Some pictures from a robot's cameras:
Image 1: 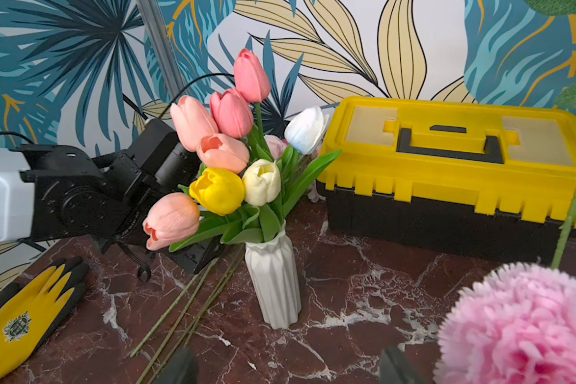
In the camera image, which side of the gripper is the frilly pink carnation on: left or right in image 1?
right

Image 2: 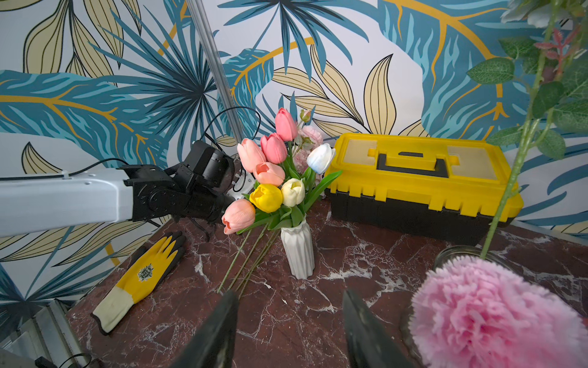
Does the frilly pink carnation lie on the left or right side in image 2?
right

